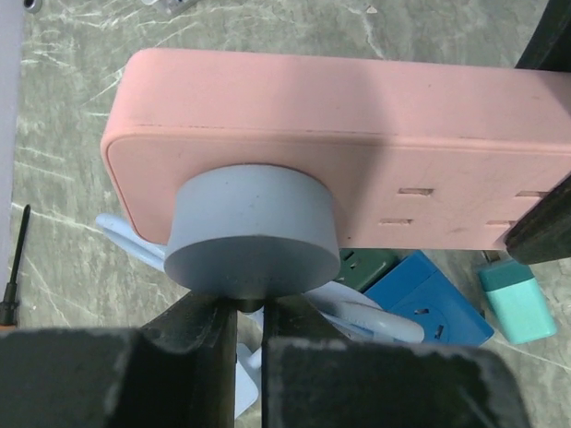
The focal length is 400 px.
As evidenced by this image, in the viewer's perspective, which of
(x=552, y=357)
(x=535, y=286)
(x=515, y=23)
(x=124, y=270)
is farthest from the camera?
(x=124, y=270)

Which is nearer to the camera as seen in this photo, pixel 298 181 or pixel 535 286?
pixel 298 181

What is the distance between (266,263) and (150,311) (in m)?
0.303

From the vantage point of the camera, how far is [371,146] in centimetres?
7.5

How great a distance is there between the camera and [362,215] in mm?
94

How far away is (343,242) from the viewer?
10.4 centimetres

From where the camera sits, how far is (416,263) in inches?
8.95

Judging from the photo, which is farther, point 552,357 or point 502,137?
point 552,357

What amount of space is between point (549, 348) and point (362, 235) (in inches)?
8.79

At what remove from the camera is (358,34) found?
0.313m

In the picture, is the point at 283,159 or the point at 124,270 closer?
the point at 283,159

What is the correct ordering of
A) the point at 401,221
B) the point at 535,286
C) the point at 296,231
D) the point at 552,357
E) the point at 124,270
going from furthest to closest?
the point at 124,270, the point at 552,357, the point at 535,286, the point at 401,221, the point at 296,231

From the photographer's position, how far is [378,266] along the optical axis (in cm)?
23.5

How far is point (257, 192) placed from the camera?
0.074 metres

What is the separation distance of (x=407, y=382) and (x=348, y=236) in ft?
0.230

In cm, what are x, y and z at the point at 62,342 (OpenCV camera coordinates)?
(-1.9, 1.1, 3.3)

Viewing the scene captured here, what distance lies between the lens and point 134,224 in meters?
0.095

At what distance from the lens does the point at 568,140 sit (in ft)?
0.262

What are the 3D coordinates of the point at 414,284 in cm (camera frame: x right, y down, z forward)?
(7.2, 4.0, 22.6)

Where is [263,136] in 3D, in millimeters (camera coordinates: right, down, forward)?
(-4, -14, 73)

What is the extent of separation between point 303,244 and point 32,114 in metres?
0.461

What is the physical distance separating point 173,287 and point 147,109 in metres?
0.292

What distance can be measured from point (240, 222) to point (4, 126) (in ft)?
1.539
